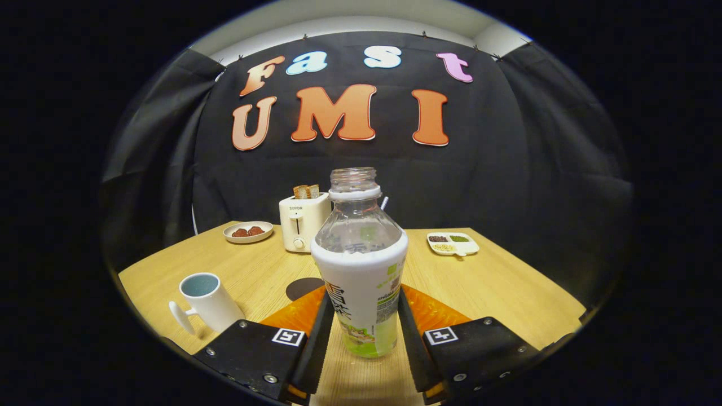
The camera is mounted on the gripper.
Checking: how far is the dark round coaster at pixel (302, 287) from the light wooden table at pixel (508, 287)? Report lengths in mm. Leave out the unit.
Answer: 416
How far is the white divided dish at pixel (452, 243) from the spot at (491, 144)? Report lengths in mm. Leave out the unit.
Answer: 511
Tell me the distance from the camera to the white divided dish at pixel (452, 243). Report lengths in mm. Leave out the unit.
Answer: 464
Give me the depth of the dark round coaster at pixel (302, 287). Report lengths in mm. Leave out the unit.
Answer: 303
How far does the camera sit from the light wooden table at pixel (508, 287)? Report lengths in mm. Leave out the unit.
Answer: 262
